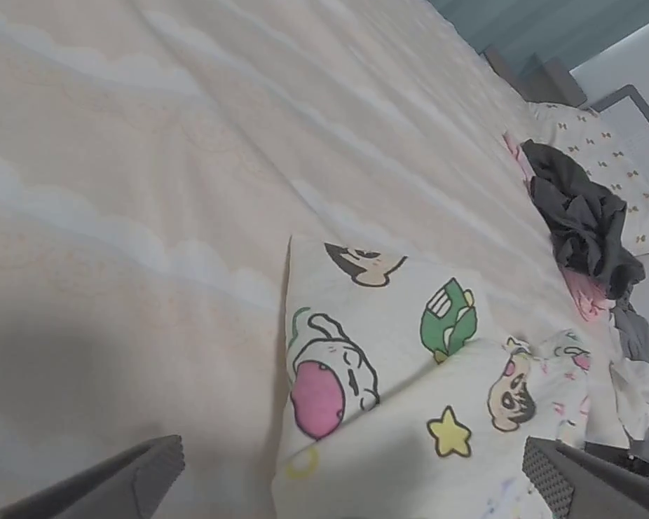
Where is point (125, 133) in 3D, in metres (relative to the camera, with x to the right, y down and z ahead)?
(-0.083, -0.052, 0.137)

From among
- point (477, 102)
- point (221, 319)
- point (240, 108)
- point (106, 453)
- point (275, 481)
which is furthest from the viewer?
point (477, 102)

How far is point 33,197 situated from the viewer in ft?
0.350

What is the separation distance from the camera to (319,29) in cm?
30.8

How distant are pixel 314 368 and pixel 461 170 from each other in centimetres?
34.2

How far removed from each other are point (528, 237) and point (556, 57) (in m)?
1.618

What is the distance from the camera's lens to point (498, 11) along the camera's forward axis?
1.241 m

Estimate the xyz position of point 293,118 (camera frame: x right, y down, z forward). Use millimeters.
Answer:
(-21, -90, 225)

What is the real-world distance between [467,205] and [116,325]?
34.2cm

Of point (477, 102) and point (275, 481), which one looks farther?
point (477, 102)

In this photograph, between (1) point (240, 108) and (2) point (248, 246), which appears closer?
(2) point (248, 246)

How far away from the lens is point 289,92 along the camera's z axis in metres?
0.234

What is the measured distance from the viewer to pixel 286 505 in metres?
0.106

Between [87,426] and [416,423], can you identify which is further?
[416,423]

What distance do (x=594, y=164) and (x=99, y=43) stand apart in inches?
55.19

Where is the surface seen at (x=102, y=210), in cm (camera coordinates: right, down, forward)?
(-8.1, -1.8, 12.2)

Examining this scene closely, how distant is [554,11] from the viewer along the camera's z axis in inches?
47.60

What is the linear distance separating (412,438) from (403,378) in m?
0.024

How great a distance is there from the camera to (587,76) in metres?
1.364

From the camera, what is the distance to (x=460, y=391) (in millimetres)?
141

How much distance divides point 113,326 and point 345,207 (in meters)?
0.148

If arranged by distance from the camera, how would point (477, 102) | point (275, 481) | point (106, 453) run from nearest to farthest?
point (106, 453) → point (275, 481) → point (477, 102)

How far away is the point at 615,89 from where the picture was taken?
1219 mm
